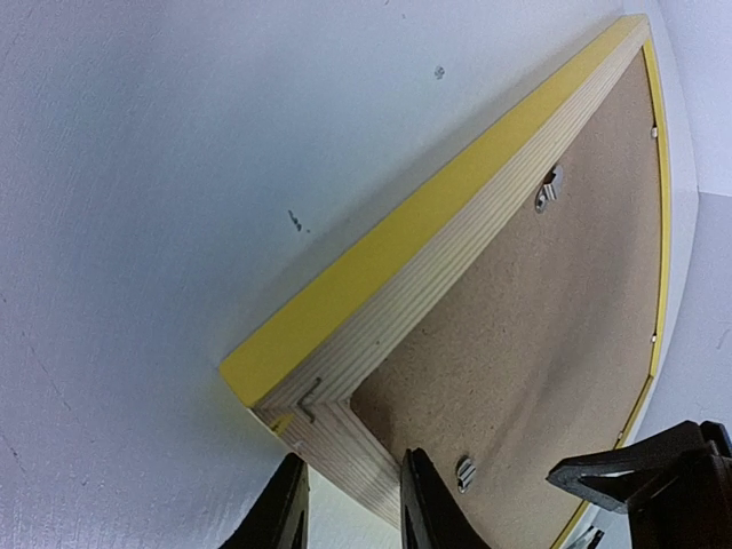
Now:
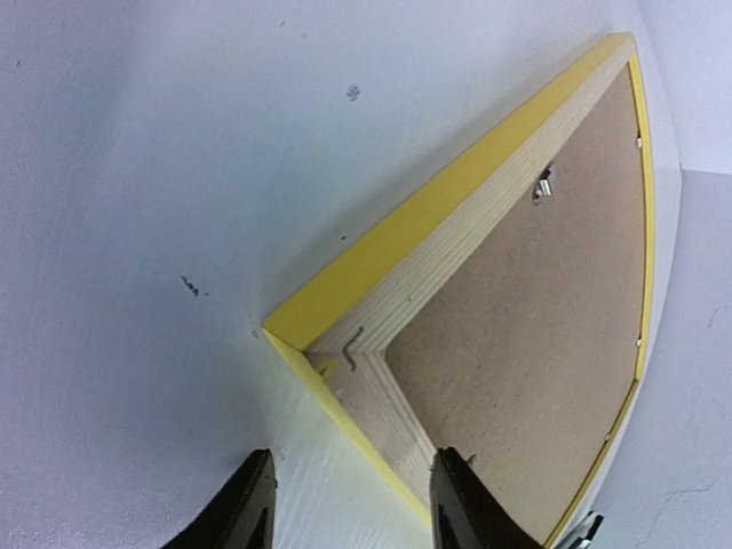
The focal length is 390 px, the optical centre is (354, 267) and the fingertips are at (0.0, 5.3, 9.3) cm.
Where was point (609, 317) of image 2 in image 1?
[621, 321]
